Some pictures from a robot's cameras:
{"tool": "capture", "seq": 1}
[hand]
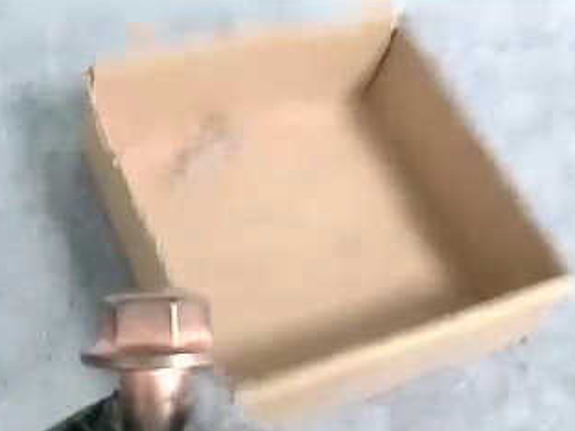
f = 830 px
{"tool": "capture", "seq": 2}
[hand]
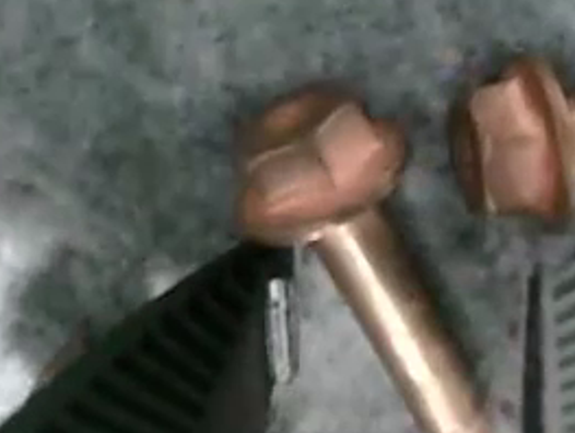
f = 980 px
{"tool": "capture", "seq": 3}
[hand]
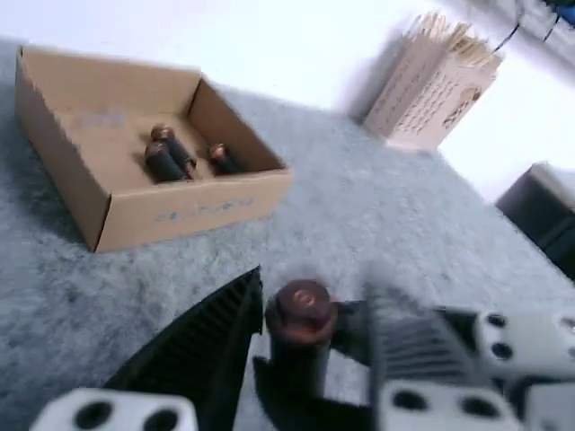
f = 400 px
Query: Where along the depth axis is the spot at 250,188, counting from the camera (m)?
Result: I'd estimate 0.295 metres.
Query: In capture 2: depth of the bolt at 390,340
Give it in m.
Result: It's 0.117 metres away.
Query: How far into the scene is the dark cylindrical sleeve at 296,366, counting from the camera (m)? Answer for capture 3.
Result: Its depth is about 0.121 metres.
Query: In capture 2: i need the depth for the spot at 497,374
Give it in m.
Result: I'd say 0.128 metres.
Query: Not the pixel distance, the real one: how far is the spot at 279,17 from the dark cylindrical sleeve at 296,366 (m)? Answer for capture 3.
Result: Looks like 0.452 metres.
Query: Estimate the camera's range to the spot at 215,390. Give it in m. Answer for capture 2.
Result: It's 0.103 metres away.
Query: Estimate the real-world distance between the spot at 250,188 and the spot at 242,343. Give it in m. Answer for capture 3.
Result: 0.199 metres
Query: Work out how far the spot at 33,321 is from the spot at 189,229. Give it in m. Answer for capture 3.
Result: 0.110 metres or so.
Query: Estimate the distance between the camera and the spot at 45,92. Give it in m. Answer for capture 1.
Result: 0.397 metres from the camera.
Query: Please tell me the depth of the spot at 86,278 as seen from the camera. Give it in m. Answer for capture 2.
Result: It's roughly 0.117 metres from the lens.
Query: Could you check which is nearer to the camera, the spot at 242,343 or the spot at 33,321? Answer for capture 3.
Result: the spot at 242,343
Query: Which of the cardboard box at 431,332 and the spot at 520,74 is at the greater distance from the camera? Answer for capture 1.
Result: It would be the spot at 520,74.
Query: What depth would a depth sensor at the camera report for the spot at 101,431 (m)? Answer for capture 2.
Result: Looks like 0.098 metres.
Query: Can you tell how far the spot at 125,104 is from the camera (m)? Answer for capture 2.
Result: 0.110 metres, roughly.
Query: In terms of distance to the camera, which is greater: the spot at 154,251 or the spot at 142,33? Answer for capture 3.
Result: The spot at 142,33, it's more distant.
